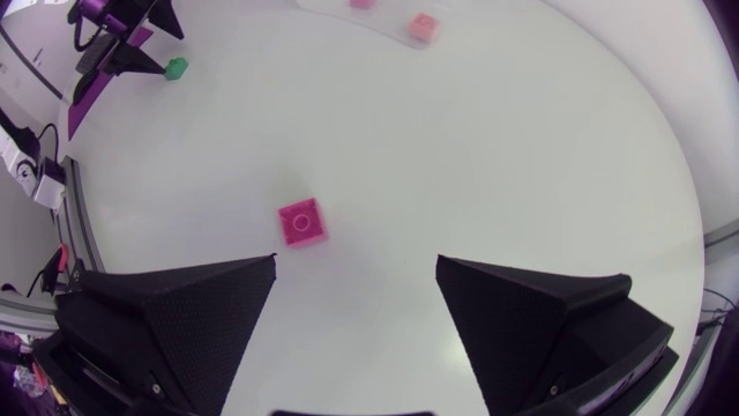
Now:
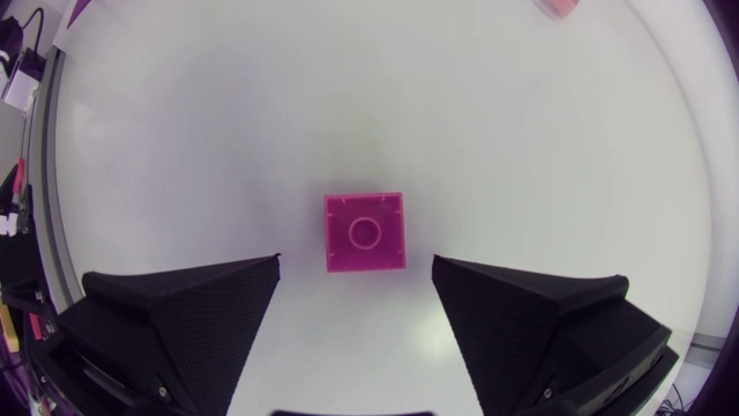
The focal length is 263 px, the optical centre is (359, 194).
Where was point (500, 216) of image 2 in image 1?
[390, 197]
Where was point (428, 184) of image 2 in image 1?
[338, 192]
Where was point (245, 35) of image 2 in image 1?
[221, 136]
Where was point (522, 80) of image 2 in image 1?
[392, 108]
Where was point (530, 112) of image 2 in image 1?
[401, 127]
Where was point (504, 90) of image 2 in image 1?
[378, 121]
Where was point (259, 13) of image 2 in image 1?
[226, 120]
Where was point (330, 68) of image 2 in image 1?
[273, 145]
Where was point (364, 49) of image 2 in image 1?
[289, 128]
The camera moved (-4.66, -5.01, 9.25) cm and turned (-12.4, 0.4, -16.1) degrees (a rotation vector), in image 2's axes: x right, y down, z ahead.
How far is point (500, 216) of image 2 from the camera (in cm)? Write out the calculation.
In image 1: (390, 197)
Lens distortion: too large to triangulate
Depth ≈ 12.8 cm
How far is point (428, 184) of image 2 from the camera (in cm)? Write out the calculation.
In image 1: (338, 192)
Lens distortion: small
With the camera's turn undone = (338, 192) rotated by (12.4, -0.4, 16.1) degrees = (345, 129)
Shift in x = 345 - 428 = -83 px
Pixels from centre = 345 - 359 = -14 px
Depth = (focal length · move right - pixels from centre · move ahead) / shift = (263 · (-4.66) - (-14) · 9.25) / (-83) = (-1225.58 - (-129.5)) / (-83) = -1096.08 / (-83) = 13.2 cm
